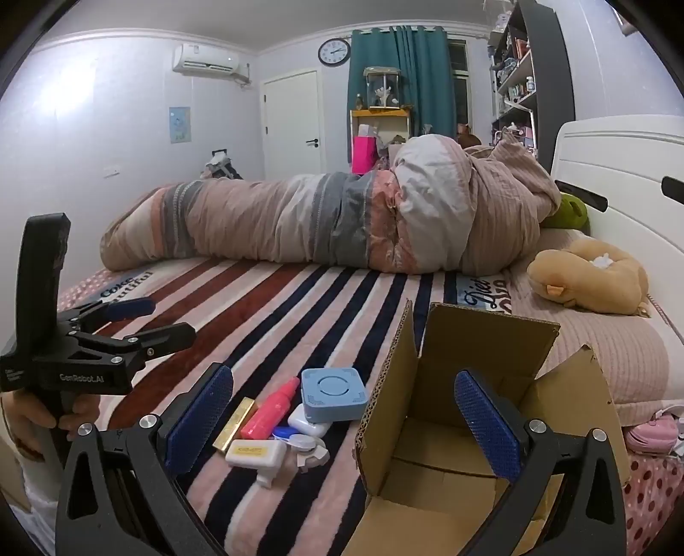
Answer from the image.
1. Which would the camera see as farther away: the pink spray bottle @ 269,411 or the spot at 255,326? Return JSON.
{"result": "spot at 255,326"}
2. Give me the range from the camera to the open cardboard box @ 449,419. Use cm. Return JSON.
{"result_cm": 27.6}
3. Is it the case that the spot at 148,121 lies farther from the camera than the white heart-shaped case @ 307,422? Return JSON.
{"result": true}
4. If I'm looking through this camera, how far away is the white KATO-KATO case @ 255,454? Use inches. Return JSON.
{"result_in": 9.0}
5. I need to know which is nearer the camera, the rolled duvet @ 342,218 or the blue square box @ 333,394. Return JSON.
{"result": "blue square box"}
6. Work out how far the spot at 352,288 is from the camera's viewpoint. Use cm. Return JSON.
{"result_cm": 61.7}
